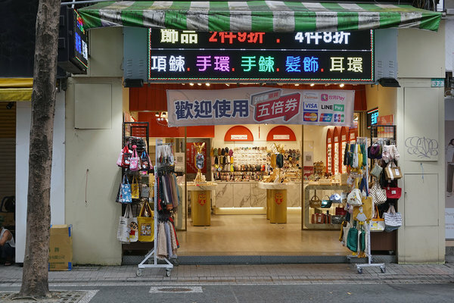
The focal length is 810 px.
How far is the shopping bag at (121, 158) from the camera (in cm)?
1235.0
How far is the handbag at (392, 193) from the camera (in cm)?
1245.0
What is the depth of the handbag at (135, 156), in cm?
1233.0
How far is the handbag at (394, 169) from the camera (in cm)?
1245.0
